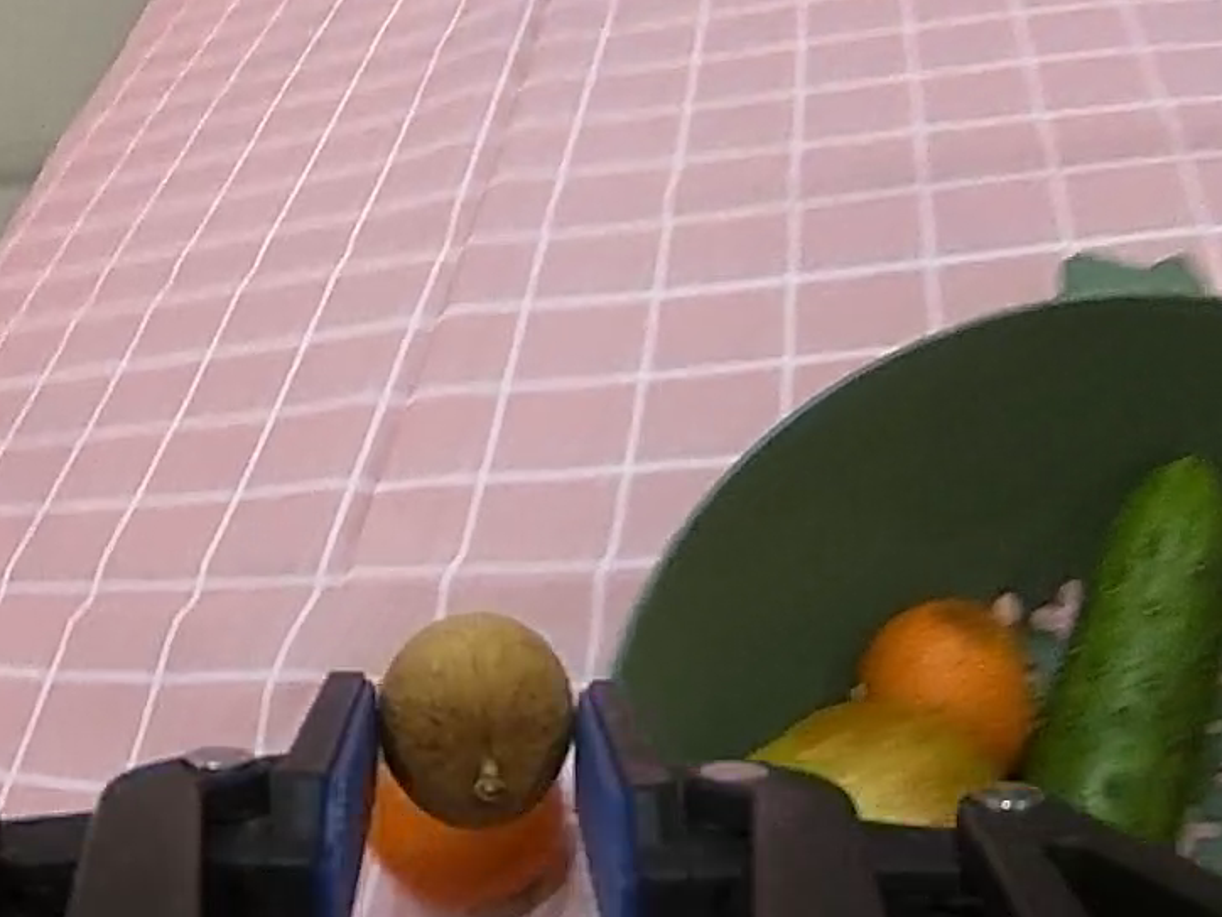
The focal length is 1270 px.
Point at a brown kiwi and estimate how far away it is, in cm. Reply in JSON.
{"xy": [475, 694], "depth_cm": 13.3}
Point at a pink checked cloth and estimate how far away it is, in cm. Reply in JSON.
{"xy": [530, 146], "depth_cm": 51.8}
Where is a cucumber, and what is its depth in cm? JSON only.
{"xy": [1121, 740], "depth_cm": 21.8}
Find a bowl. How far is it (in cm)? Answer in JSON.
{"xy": [971, 466], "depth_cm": 26.6}
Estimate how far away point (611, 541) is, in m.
0.359
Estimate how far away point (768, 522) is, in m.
0.256
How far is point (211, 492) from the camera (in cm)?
43.9
